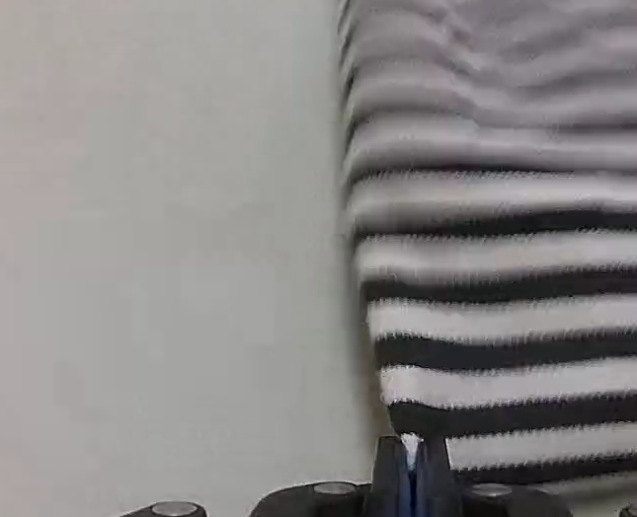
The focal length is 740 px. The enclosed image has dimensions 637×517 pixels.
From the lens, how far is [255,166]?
25.3cm

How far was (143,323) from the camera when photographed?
0.762 ft

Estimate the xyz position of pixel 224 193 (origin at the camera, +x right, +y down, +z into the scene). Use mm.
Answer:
(-32, -22, 249)

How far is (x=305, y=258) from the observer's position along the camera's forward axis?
24.2cm

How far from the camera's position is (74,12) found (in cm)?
27.6

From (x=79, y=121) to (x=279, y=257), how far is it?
93 mm

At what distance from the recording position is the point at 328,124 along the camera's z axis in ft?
0.855

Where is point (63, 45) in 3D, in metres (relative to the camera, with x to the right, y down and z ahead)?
(-0.103, -0.084, 0.270)

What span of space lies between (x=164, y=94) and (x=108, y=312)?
8.4 cm

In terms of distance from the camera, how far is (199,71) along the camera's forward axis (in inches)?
10.52

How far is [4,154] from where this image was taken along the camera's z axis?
0.252 m

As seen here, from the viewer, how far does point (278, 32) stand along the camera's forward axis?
0.275 m

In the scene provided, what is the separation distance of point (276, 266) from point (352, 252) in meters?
0.026

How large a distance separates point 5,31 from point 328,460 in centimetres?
21.1

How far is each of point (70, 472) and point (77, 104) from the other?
0.132 metres

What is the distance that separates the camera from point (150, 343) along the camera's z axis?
0.755 ft

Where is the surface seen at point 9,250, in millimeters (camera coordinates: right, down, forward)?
(-108, -3, 240)

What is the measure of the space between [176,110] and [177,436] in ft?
0.381
